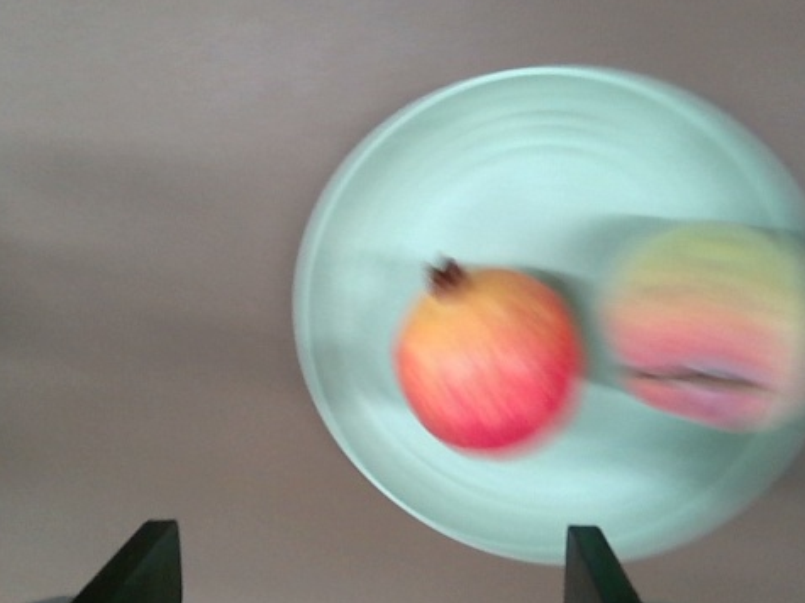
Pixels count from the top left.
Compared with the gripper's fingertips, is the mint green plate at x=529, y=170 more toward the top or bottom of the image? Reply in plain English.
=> The mint green plate at x=529, y=170 is closer to the top edge than the gripper's fingertips.
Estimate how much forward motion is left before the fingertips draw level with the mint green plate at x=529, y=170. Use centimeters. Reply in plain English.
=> It's 13.4 cm.
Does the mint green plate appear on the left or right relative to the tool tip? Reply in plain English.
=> Right, I think.
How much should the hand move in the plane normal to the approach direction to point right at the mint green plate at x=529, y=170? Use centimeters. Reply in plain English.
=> It's 5.9 cm to the right and 10.2 cm up in the gripper's frame.
